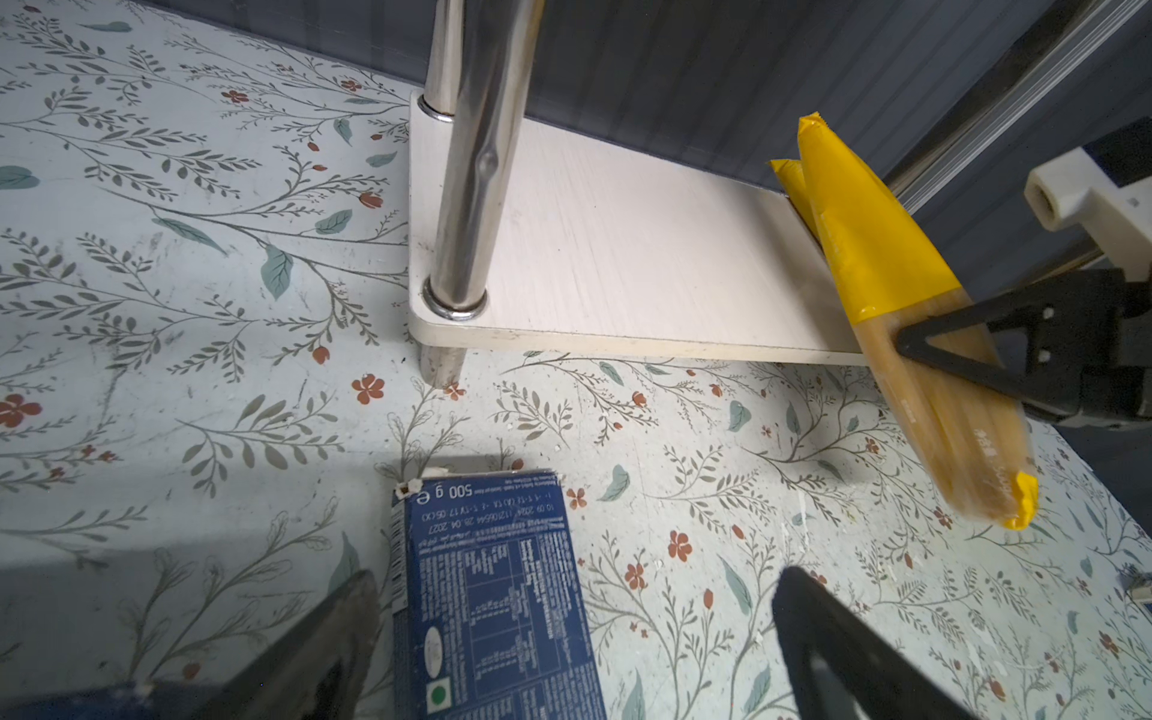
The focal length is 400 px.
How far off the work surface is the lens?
The camera is 21.4 cm above the work surface.

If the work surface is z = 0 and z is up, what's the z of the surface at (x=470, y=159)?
The surface at (x=470, y=159) is 13.4 cm above the work surface.

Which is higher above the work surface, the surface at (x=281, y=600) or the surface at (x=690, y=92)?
The one that's higher is the surface at (x=690, y=92).

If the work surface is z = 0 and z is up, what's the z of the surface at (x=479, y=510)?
The surface at (x=479, y=510) is 3.4 cm above the work surface.

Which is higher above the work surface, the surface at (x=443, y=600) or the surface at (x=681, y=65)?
The one that's higher is the surface at (x=681, y=65).

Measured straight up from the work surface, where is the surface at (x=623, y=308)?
Measured up from the work surface, the surface at (x=623, y=308) is at 6.4 cm.

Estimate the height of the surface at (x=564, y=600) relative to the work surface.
Relative to the work surface, the height of the surface at (x=564, y=600) is 3.3 cm.

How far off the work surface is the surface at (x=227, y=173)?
Measured up from the work surface, the surface at (x=227, y=173) is at 0.0 cm.

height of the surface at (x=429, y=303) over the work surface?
The surface at (x=429, y=303) is 6.4 cm above the work surface.

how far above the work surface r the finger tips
The fingertips are 11.5 cm off the work surface.

